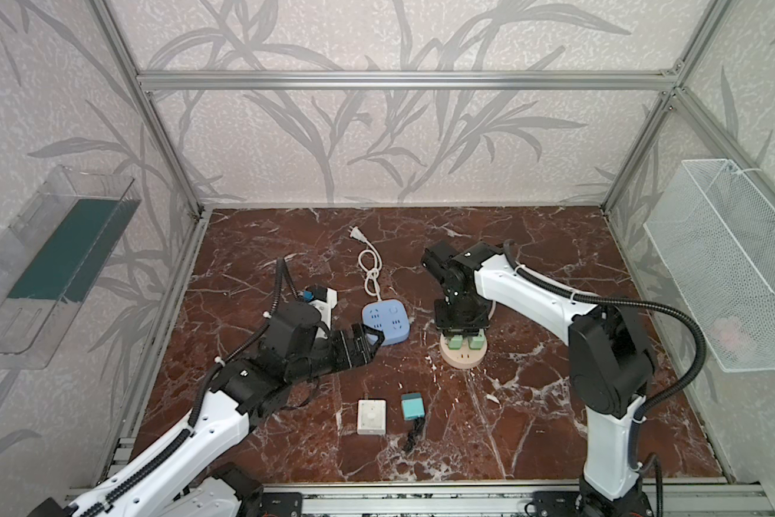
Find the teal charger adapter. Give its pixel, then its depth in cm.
(412, 403), 86.9 cm
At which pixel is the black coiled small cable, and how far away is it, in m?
(419, 424), 0.841 m
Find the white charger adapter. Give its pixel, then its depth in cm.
(372, 415), 84.0 cm
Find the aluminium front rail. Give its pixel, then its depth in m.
(700, 514), 0.768 m
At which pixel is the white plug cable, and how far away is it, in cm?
(369, 261), 111.3 cm
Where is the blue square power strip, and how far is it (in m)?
(391, 317), 0.978 m
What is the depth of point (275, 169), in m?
1.19
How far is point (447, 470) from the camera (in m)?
0.80
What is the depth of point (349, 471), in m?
0.80
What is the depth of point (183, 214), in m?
1.24
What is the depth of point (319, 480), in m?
0.79
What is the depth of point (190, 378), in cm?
91.8
